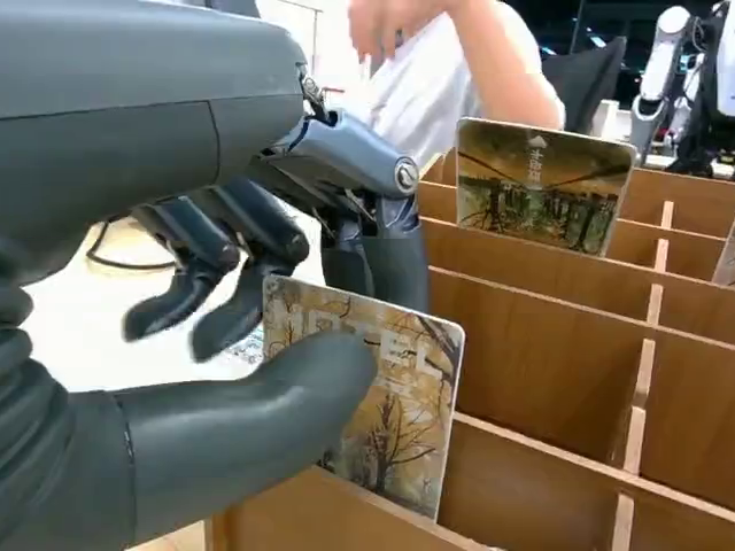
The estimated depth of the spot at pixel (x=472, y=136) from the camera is 15.6 centimetres.
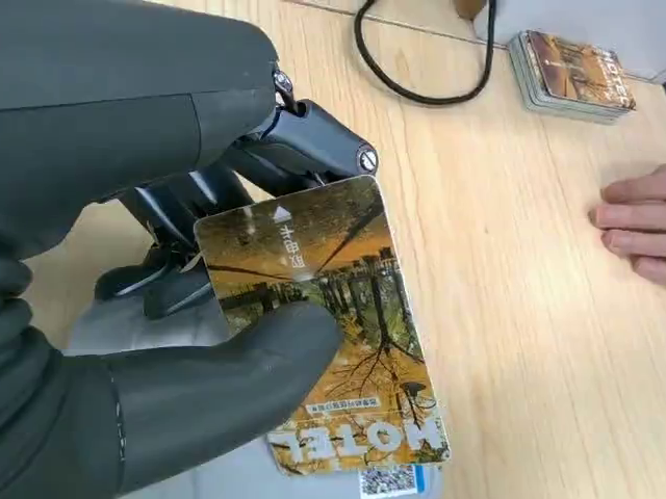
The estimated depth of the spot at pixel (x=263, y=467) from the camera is 13.4 centimetres.
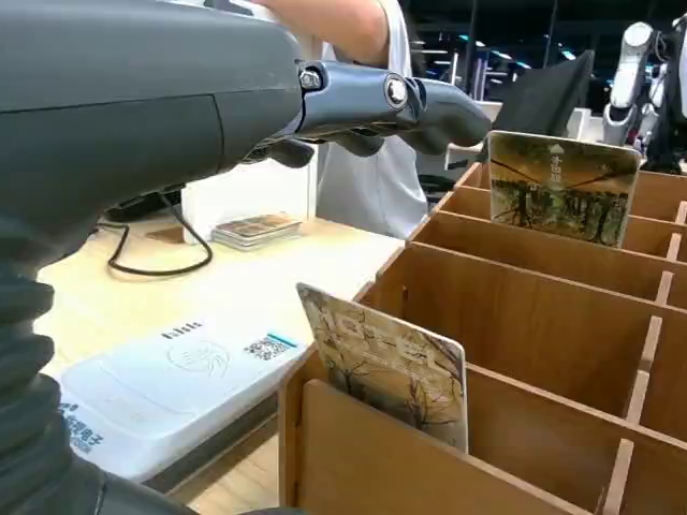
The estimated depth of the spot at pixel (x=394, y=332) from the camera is 11.2 centimetres.
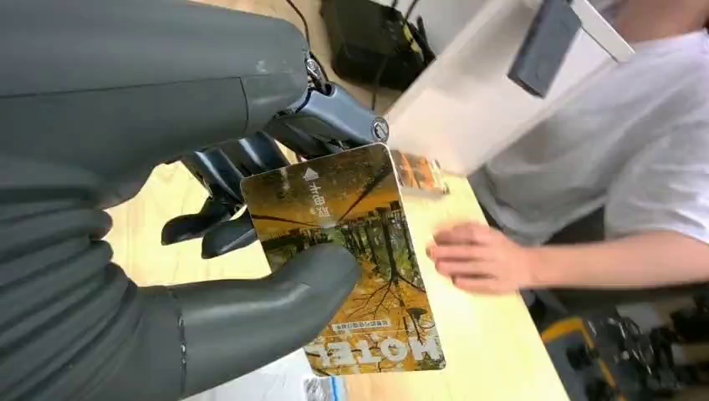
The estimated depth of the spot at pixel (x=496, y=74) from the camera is 34.0 centimetres.
